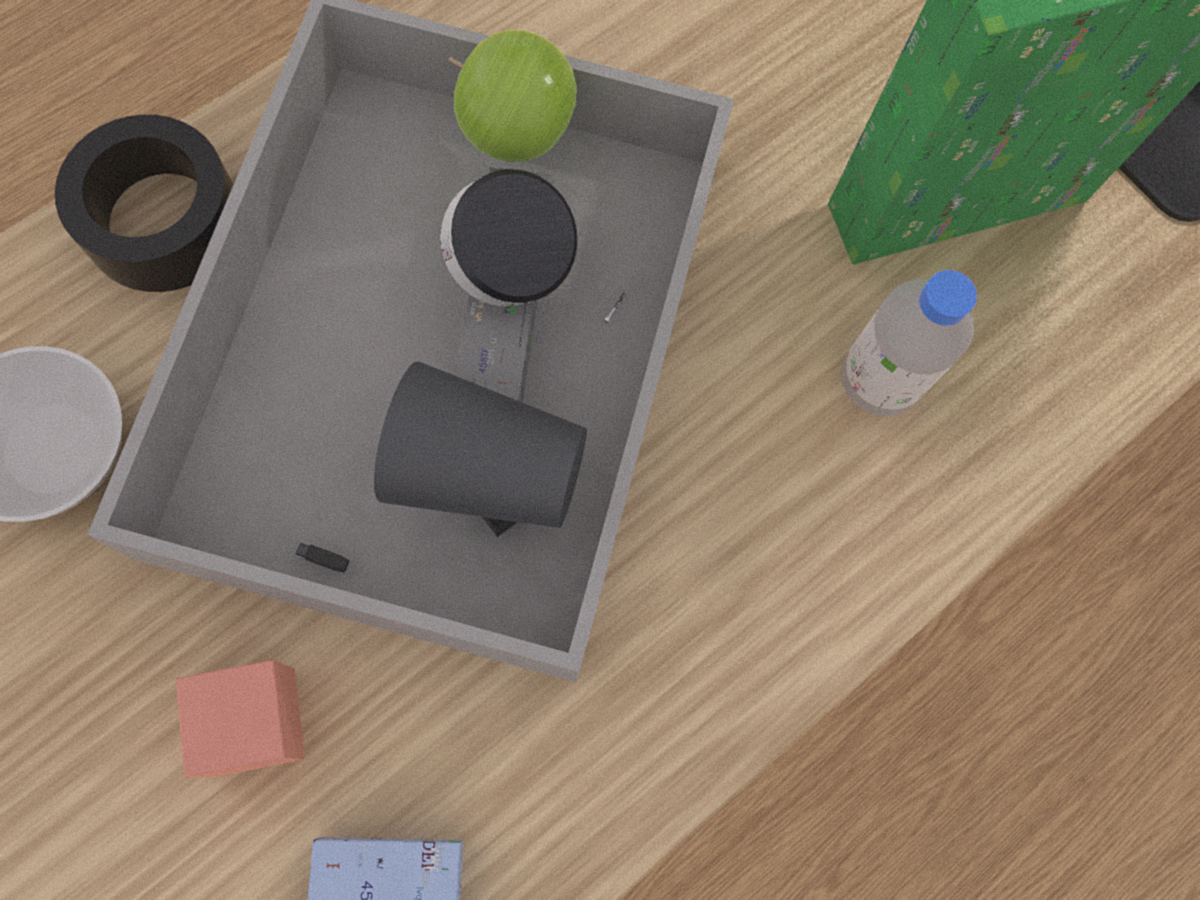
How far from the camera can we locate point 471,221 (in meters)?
0.683

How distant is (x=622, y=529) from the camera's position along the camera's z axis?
735 mm

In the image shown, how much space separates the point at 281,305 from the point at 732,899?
2.942ft

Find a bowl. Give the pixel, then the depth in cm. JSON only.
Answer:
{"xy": [53, 431], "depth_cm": 73.2}

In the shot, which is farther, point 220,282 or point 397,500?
point 220,282

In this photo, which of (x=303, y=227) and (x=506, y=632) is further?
(x=303, y=227)

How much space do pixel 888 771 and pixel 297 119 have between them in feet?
3.324

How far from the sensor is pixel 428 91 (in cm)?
82.1

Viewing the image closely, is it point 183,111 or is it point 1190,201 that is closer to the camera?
point 1190,201

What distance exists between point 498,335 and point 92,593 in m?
0.311

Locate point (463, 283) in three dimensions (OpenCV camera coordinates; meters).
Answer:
(-0.088, -0.107, 0.703)

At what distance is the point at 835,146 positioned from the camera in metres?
0.827

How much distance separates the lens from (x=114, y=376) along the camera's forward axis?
2.458 feet

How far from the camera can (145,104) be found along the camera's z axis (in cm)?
154.9

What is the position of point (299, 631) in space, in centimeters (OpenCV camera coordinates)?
(-19.4, 11.7, 70.6)

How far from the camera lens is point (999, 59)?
0.578 meters

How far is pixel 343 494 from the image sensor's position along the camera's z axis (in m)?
0.730

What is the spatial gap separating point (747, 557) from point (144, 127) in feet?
1.662
